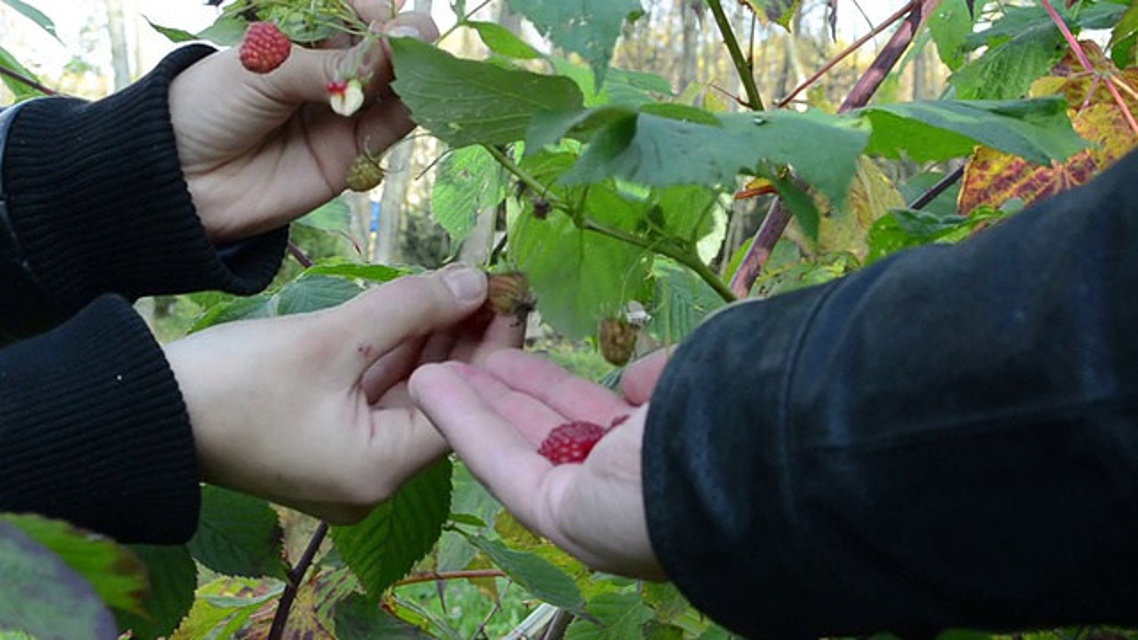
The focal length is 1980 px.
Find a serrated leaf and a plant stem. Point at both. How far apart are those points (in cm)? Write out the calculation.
Serrated leaf: at (973, 128), depth ≈ 70.4 cm
Plant stem: at (609, 230), depth ≈ 72.8 cm
Difference in the image plane ≈ 13.3 cm
Depth difference = 72.8 − 70.4 = 2.4 cm
Straight-line distance = √(difference in the image plane² + depth difference²) = √(13.3² + 2.4²) = 13.5 cm
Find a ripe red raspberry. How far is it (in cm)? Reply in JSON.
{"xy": [571, 441], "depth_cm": 68.4}
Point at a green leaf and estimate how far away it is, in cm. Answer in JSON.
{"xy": [726, 150], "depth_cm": 62.6}
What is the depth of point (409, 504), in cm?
87.4
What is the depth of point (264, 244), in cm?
89.8
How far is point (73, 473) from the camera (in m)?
0.748
